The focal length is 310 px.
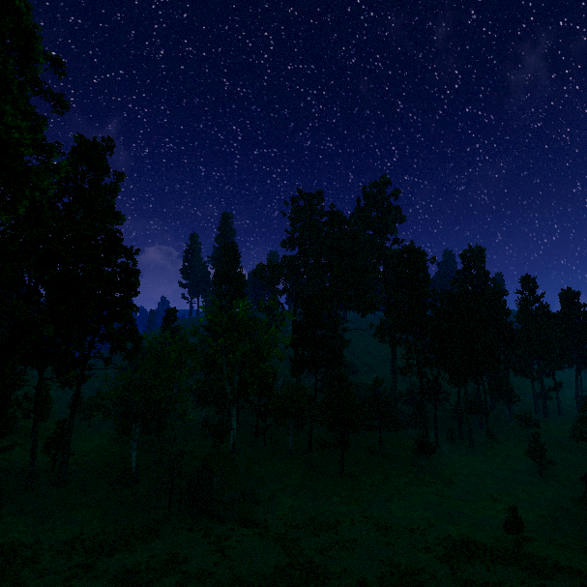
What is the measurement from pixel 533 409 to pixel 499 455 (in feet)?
101

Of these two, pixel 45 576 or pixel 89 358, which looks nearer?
pixel 45 576

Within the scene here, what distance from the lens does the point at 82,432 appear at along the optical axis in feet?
192

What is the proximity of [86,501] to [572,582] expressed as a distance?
44081mm

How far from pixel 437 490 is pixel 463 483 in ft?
17.3

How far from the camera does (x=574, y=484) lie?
42812 millimetres

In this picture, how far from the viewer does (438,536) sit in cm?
2946

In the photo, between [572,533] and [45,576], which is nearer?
[45,576]

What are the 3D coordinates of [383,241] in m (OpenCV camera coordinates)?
(21.16, -12.45, 72.23)

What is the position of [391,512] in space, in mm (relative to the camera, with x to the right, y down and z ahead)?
(10773, 23911, 33906)

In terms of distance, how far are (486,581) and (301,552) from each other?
46.7 feet

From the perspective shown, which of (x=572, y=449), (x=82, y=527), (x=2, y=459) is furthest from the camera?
(x=572, y=449)

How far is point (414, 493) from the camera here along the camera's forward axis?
1539 inches

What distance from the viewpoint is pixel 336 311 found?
2749 inches

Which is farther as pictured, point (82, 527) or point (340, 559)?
point (82, 527)

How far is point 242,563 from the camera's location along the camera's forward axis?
24.0 metres

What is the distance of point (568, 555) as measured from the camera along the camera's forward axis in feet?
87.3

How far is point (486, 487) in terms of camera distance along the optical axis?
133 ft

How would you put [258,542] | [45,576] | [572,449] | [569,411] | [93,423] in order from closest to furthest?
1. [45,576]
2. [258,542]
3. [572,449]
4. [93,423]
5. [569,411]

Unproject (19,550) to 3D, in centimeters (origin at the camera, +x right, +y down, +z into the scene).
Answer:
(-2157, 2023, 2471)

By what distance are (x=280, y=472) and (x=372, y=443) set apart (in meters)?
19.2

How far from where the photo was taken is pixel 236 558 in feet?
80.6

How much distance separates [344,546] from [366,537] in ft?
9.57
